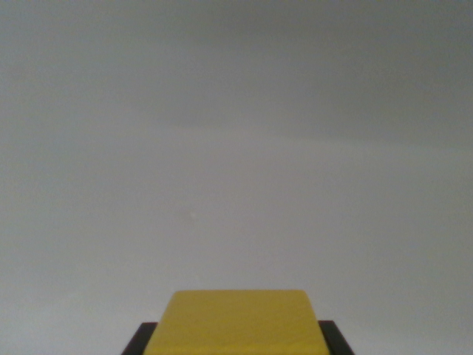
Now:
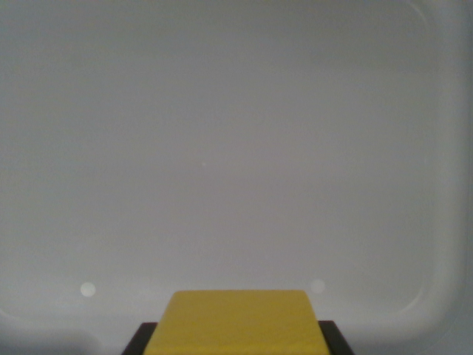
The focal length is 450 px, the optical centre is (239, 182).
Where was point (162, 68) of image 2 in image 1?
[135, 81]
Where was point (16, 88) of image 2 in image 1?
out of view
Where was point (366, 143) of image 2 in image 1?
[418, 187]
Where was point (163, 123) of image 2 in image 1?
[137, 157]
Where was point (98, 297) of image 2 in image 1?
out of view
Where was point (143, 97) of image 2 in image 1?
[110, 121]
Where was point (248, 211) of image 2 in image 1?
[253, 279]
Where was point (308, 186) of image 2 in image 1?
[337, 245]
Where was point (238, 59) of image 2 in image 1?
[241, 70]
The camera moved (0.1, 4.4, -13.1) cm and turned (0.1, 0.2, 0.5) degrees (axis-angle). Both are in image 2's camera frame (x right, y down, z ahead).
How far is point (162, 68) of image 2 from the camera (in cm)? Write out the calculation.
In image 1: (135, 81)
Lens distortion: small
Corrected for the turn = (135, 81) rotated by (-0.1, -0.2, -0.5) degrees = (133, 83)
Parallax in x = 133 − 162 = -29 px
Pixels from centre = 133 − 239 = -106 px
Depth = (focal length × move right − pixels from centre × move ahead) ÷ parallax = (450 × 0.1 − (-106) × (-13.1)) ÷ (-29) = (45 − 1388.6) ÷ (-29) = -1343.6 ÷ (-29) = 46.3 cm
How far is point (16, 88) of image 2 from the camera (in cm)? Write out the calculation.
In image 1: out of view, so can't triangulate
Estimated depth ≈ 47.4 cm
